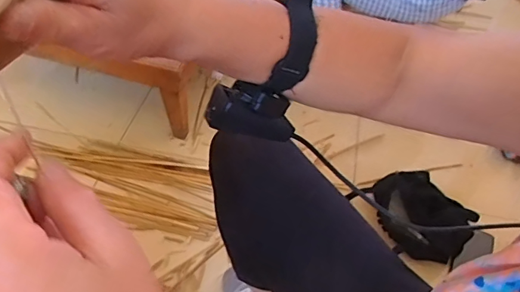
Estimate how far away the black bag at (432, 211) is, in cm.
97.9
